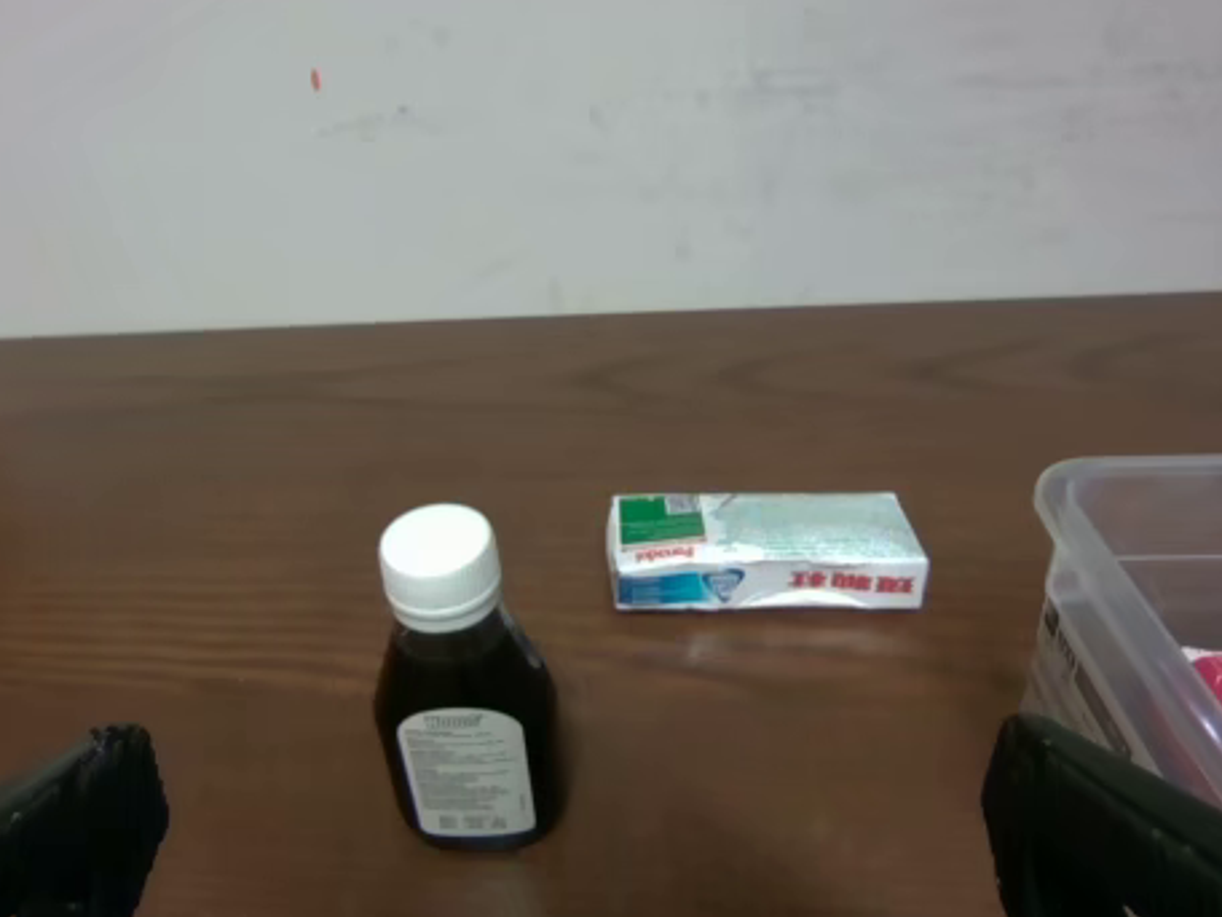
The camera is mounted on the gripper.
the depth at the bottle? 23.3 cm
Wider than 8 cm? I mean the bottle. no
